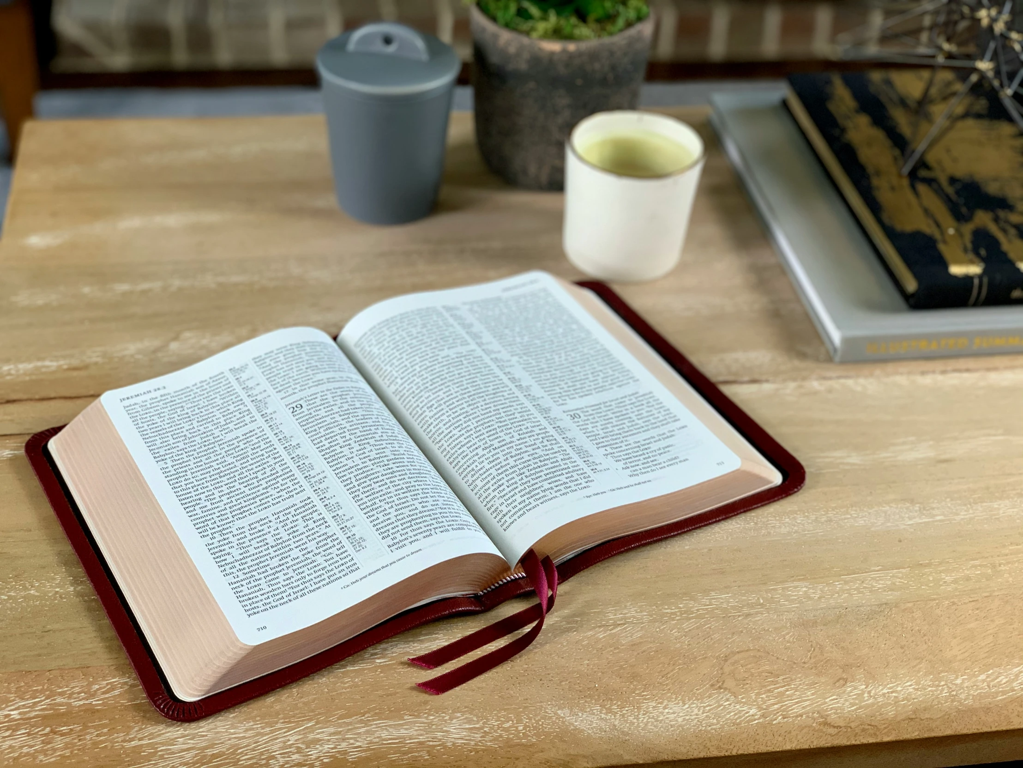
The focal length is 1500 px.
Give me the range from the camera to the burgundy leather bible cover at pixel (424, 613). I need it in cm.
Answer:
64.6 cm.
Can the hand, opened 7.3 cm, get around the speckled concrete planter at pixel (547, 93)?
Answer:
No.
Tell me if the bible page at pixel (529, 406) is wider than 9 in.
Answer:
No.
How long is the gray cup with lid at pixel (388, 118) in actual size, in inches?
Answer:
4.4 in.
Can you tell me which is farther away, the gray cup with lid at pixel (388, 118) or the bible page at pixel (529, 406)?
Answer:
The gray cup with lid.
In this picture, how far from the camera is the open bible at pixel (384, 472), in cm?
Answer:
66.7 cm.
